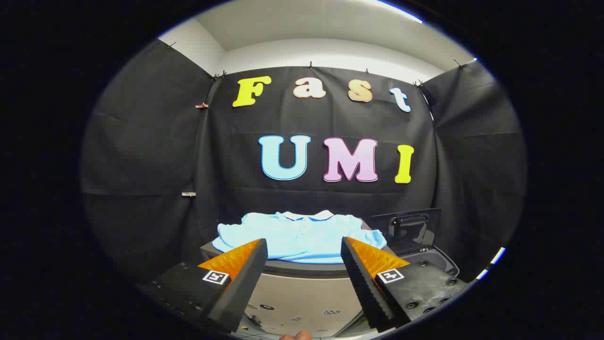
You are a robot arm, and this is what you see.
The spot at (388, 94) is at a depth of 92.4 cm.
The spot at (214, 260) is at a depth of 8.2 cm.
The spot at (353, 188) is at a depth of 95.5 cm.
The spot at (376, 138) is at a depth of 94.0 cm.
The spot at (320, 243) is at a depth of 26.6 cm.
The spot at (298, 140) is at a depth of 93.3 cm.
